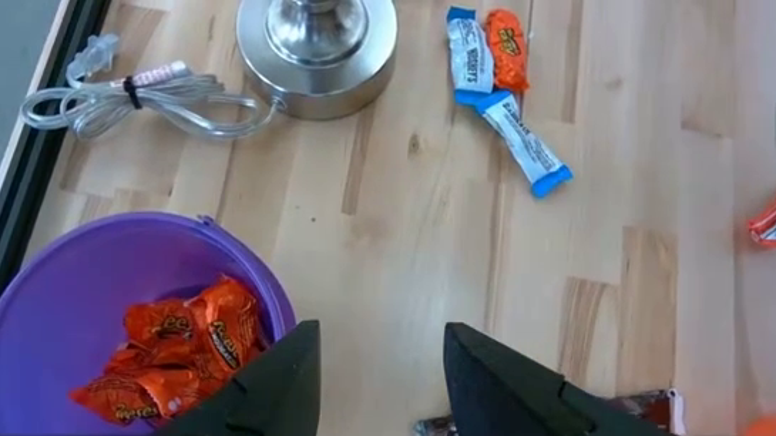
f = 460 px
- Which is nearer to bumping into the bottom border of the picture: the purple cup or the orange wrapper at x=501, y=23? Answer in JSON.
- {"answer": "the purple cup"}
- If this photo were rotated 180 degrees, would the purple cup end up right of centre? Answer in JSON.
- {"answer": "yes"}
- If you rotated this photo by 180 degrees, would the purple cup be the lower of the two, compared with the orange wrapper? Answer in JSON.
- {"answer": "no"}
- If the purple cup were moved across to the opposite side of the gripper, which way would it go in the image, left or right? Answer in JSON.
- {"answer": "right"}
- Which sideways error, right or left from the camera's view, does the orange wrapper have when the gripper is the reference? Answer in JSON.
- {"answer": "right"}
